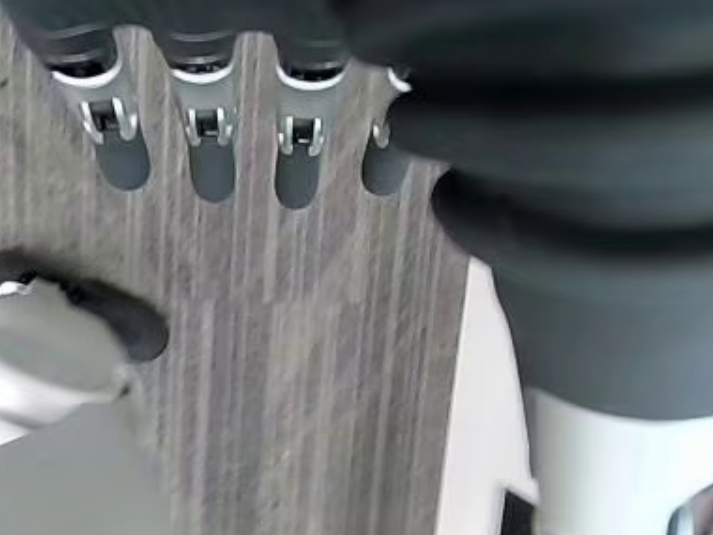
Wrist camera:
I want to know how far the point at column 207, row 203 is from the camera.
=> 588 millimetres.
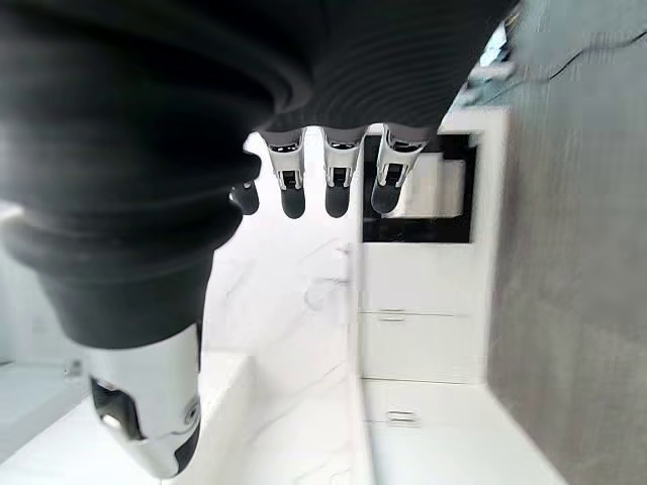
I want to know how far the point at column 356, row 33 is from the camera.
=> 62 millimetres.
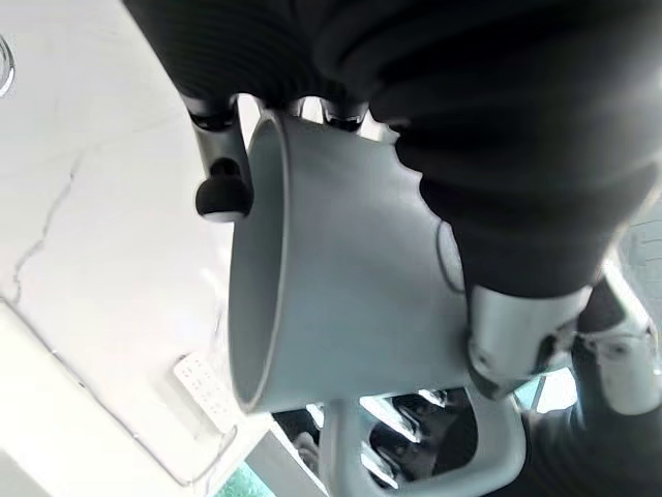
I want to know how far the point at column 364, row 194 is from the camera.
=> 91 millimetres.
